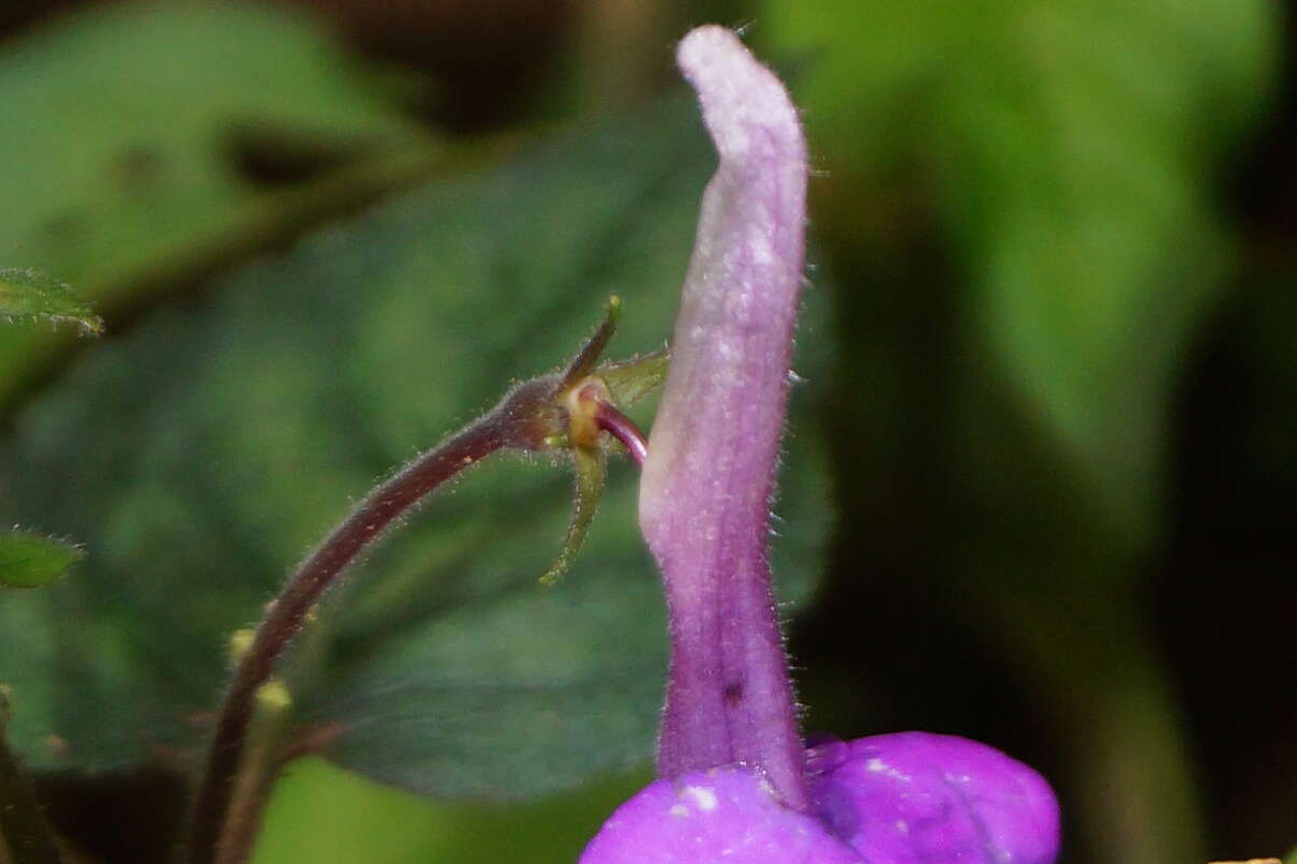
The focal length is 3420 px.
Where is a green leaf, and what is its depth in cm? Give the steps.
Pixel: (322, 443)
Opposite edges: (12, 713), (710, 160)
Size in pixels = sqrt((710 - 12)**2 + (713 - 160)**2) = 891 px
Real size ~ 2.4 cm
Distance from the camera = focal length * real size / size in pixels = 3420 * 2.4 / 891 = 9.2 cm
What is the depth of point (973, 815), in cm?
6.8
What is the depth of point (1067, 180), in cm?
12.0
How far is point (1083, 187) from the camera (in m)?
0.120
